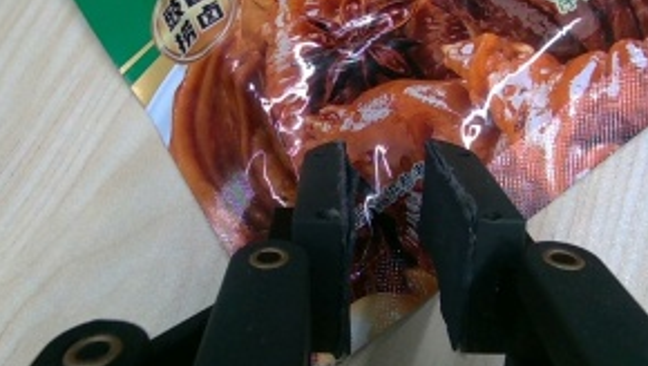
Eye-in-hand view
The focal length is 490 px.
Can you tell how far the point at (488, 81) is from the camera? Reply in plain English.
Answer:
From the lens, the point at (488, 81) is about 11.0 centimeters away.
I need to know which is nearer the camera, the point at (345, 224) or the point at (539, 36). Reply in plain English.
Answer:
In the comparison between the point at (345, 224) and the point at (539, 36), the closer to the camera is the point at (345, 224).
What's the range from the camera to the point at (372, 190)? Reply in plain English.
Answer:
The camera is separated from the point at (372, 190) by 9.4 centimeters.
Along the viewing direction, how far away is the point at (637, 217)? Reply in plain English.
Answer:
The range from the camera to the point at (637, 217) is 10.7 centimeters.
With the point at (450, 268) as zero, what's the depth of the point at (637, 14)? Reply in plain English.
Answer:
The distance from the camera to the point at (637, 14) exceeds that to the point at (450, 268) by 3.4 centimeters.
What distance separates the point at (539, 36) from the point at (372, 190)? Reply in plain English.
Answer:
The straight-line distance between the point at (539, 36) and the point at (372, 190) is 5.9 centimeters.
